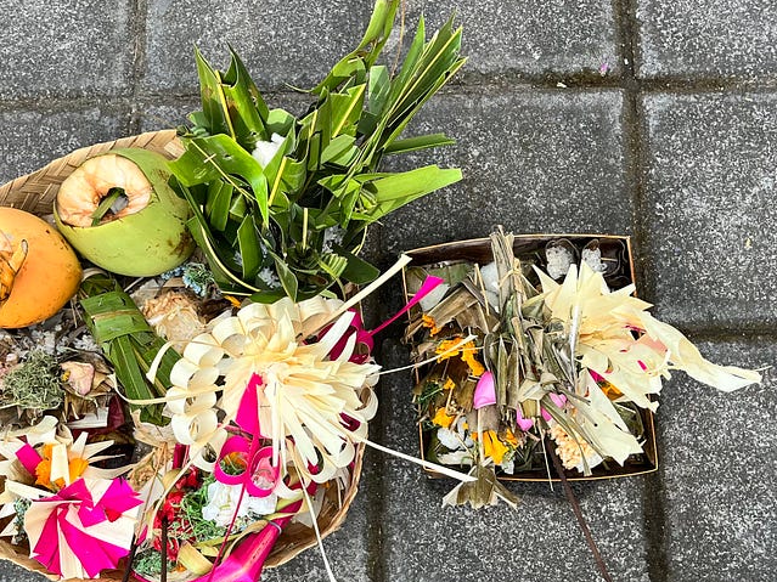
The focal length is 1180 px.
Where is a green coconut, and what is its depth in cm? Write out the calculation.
Location: (130, 230)
Edges: (68, 178), (187, 258)
Size in pixels = √((187 − 68)² + (258 − 178)²) = 143 px
Actual size ≈ 15.2 cm
Depth = focal length × actual size / size in pixels = 1180 × 15.2 / 143 = 125.4 cm
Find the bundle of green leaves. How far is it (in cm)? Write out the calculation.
Location: (310, 163)
Edges: (208, 260), (454, 27)
Size in pixels = √((454 − 208)² + (260 − 27)²) = 339 px
Actual size ≈ 33.8 cm
Depth = focal length × actual size / size in pixels = 1180 × 33.8 / 339 = 117.7 cm
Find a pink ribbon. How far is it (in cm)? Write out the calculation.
Location: (249, 448)
Edges: (251, 495), (252, 374)
Size in pixels = √((252 − 251)² + (495 − 374)²) = 121 px
Actual size ≈ 12.9 cm
Depth = focal length × actual size / size in pixels = 1180 × 12.9 / 121 = 125.8 cm
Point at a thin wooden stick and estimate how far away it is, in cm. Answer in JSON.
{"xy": [584, 526], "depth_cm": 121.8}
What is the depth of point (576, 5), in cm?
153.6
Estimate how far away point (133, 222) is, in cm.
122.8
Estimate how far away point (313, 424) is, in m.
1.209
